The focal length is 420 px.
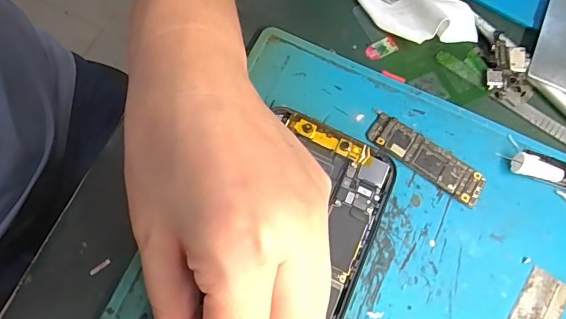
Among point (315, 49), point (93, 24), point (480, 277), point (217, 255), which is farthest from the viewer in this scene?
point (93, 24)

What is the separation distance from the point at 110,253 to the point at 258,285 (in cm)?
10.0

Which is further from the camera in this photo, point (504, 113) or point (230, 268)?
point (504, 113)

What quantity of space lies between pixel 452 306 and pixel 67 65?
0.420 meters

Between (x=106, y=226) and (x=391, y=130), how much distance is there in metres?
0.157

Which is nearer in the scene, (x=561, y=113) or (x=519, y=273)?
(x=519, y=273)

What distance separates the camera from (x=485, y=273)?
221 millimetres

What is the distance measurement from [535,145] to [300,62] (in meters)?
0.137

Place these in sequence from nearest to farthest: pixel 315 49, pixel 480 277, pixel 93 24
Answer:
pixel 480 277, pixel 315 49, pixel 93 24

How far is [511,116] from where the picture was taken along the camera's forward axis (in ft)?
0.837

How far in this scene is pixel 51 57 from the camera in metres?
0.417

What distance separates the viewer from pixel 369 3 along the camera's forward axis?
26.6 cm

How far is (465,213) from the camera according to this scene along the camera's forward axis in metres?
0.231

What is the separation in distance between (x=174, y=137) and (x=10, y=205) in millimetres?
261

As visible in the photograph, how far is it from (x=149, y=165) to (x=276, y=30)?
138 mm

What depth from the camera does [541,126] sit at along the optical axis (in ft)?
0.843

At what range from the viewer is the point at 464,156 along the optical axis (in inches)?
9.41

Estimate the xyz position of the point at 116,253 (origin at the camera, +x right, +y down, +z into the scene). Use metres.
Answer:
(-0.081, 0.046, 0.197)

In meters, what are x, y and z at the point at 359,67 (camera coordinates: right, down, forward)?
(0.044, -0.054, 0.250)

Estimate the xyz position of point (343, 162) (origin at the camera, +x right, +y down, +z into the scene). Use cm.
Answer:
(3.1, 0.1, 22.4)

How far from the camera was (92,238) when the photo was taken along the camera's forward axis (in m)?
0.197

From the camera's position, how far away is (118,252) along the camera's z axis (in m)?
0.197

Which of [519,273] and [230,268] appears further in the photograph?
[519,273]
